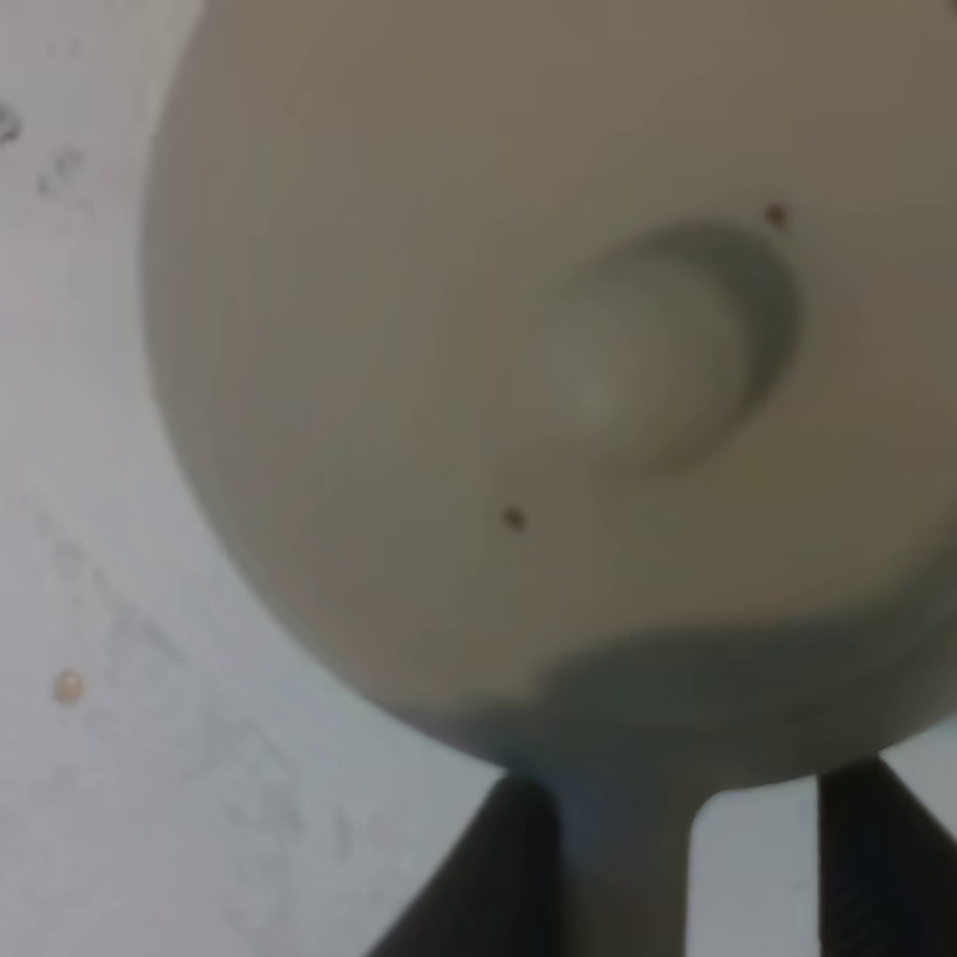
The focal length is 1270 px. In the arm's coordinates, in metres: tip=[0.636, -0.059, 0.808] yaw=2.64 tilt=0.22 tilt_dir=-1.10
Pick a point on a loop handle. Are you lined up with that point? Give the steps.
Loop handle: pixel (624, 876)
Where the gripper would land: (658, 818)
Gap right in the picture ≈ -0.001 m
Gap up in the picture ≈ 0.002 m
Picture right, in the arm's axes = (cos(yaw), sin(yaw)) = (cos(2.64), sin(2.64)) = (-0.877, 0.481)
Picture up, in the arm's axes = (-sin(yaw), cos(yaw)) = (-0.481, -0.877)
Move = gap right · picture right + gap up · picture up = -0.001 · (-0.877, 0.481) + 0.002 · (-0.481, -0.877) = (0.000, -0.002) m
Goal = tip + move = (0.636, -0.059) + (0.000, -0.002) = (0.636, -0.061) m
Distance to move = √(0.000² + (-0.002)²) = 0.002 m
Lined up (within 0.02 m)? 0.002 < 0.02, so yes
